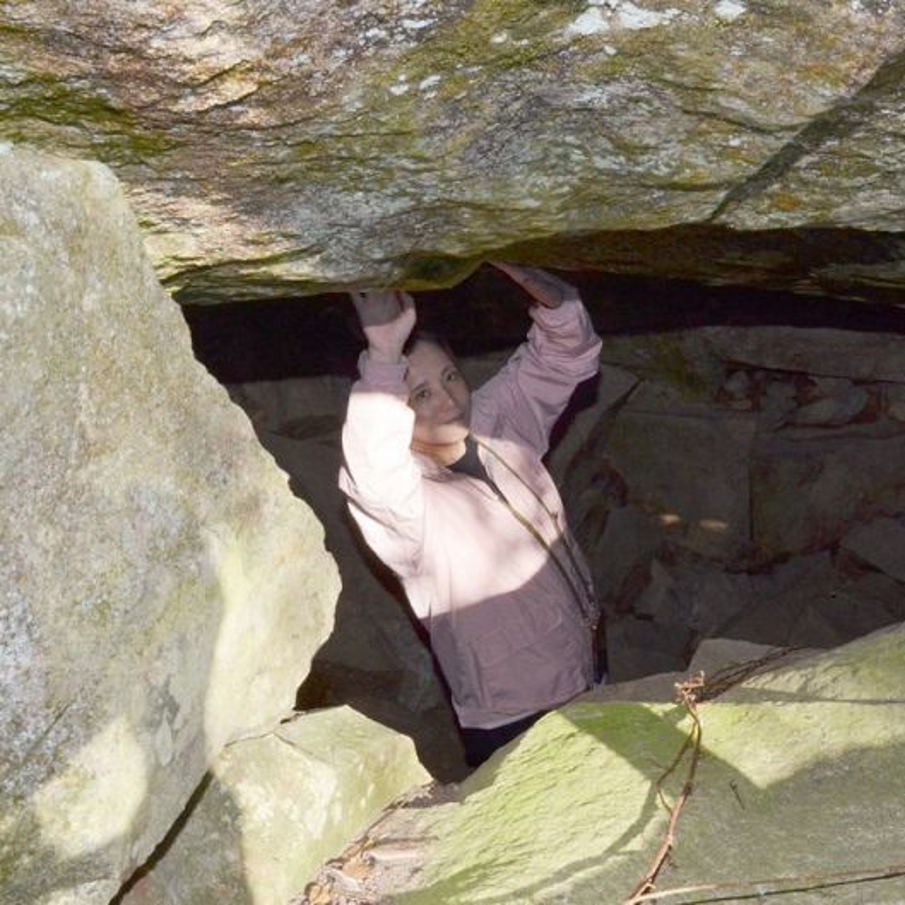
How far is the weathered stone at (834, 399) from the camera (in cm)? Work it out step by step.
Edges: (787, 422), (868, 388)
Physical size ≈ 32.8 cm
Apparent size = √((868 - 787)² + (422 - 388)²) = 88 px
Focal length ≈ 1440 px
Distance from the camera = focal length · physical size / apparent size = 1440 · 32.8 / 88 = 536.7 cm
